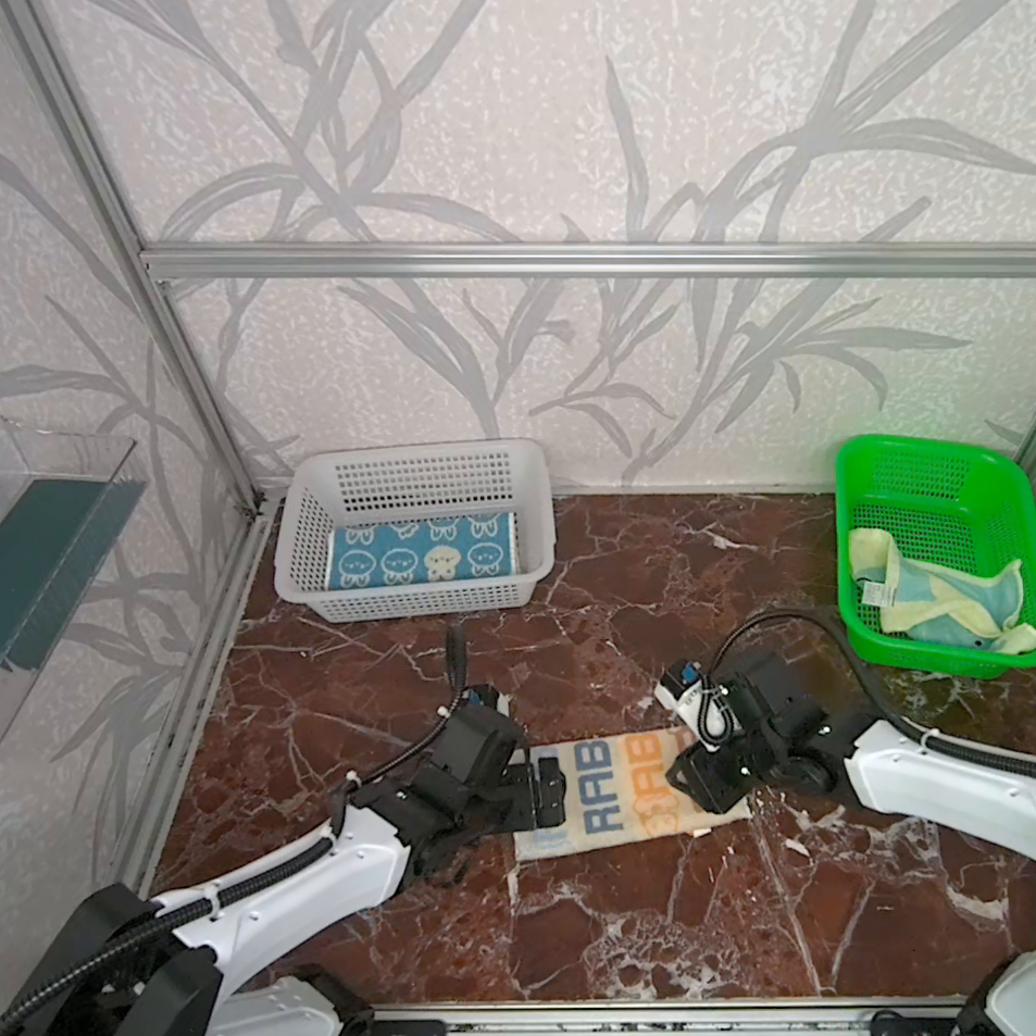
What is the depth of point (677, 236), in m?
0.977
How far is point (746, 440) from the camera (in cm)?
122.3
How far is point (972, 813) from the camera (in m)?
0.548
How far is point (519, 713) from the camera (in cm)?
99.9
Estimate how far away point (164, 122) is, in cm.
86.1
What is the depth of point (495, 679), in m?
1.033
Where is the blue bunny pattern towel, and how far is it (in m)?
(444, 548), 1.146 m
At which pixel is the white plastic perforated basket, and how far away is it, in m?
(465, 526), 1.171 m
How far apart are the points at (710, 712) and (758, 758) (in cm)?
7.2
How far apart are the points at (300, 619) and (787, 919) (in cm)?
72.0
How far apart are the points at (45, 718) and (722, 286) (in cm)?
91.9
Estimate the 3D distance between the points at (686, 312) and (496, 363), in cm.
26.9
